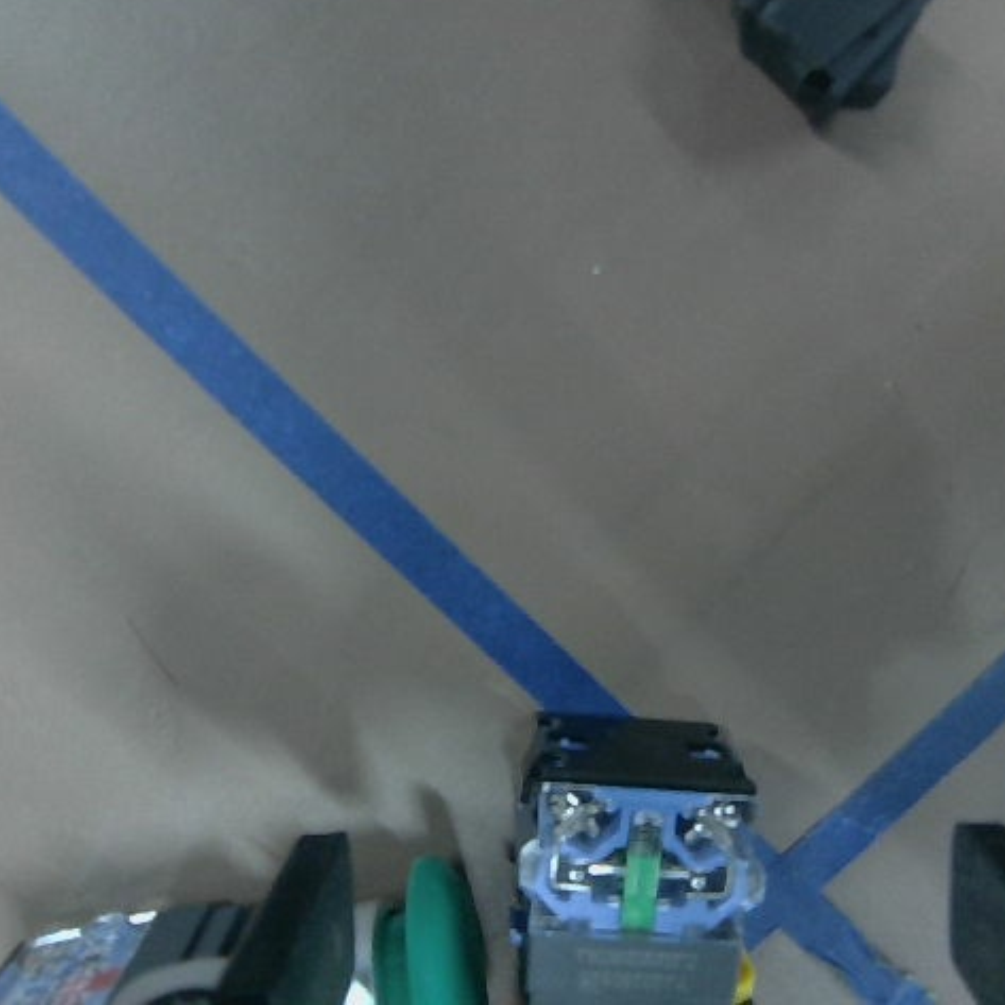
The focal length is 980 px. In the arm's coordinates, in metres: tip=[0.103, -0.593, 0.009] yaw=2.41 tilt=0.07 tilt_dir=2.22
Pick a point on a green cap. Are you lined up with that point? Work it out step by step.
Green cap: at (438, 948)
Where the gripper would land: (643, 852)
Gap right in the image: about -0.032 m
Gap up in the image: about -0.010 m
Image right, in the arm's axes = (cos(yaw), sin(yaw)) = (cos(2.41), sin(2.41)) = (-0.744, 0.668)
Image up, in the arm's axes = (-sin(yaw), cos(yaw)) = (-0.668, -0.744)
Move = gap right * image right + gap up * image up = -0.032 * (-0.744, 0.668) + (-0.010) * (-0.668, -0.744) = (0.030, -0.014) m
New position = tip + move = (0.103, -0.593) + (0.030, -0.014) = (0.133, -0.607) m
Length of the move = sqrt(0.030^2 + (-0.014)^2) = 0.033 m
Lined up (within 0.02 m)? 0.033 >= 0.02, so no
